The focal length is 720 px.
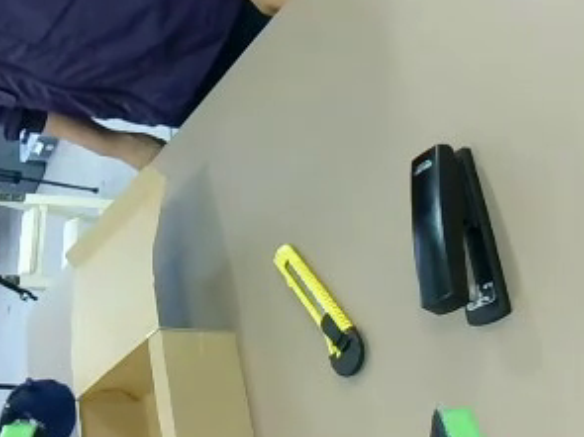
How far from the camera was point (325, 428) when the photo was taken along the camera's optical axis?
0.577m

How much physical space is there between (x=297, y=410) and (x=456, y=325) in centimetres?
19.2

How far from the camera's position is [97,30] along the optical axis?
768 millimetres

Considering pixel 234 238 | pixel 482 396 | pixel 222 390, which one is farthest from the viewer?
pixel 234 238

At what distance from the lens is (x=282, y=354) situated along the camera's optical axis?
638 mm

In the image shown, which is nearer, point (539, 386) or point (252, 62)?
point (539, 386)

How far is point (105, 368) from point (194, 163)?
252 mm

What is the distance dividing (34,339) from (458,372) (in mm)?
976

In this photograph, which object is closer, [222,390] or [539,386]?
[539,386]

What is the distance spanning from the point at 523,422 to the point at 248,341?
322 mm

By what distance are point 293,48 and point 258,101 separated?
7.1 cm

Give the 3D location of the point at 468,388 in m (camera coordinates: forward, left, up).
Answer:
(0.465, -0.120, -0.114)

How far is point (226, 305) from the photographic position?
2.378 feet

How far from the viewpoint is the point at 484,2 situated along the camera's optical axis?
490 millimetres

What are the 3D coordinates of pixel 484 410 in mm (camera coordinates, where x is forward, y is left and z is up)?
(453, -128, -126)

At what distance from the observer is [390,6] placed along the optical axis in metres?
0.570

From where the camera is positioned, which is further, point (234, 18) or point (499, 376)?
point (234, 18)

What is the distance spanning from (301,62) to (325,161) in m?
0.109

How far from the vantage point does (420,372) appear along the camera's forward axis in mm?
503

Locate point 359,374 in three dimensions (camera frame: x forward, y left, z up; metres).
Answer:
(0.554, -0.054, -0.122)

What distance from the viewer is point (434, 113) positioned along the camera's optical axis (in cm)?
52.1

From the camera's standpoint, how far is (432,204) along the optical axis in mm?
454

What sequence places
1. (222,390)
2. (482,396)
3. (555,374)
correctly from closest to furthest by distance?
(555,374)
(482,396)
(222,390)
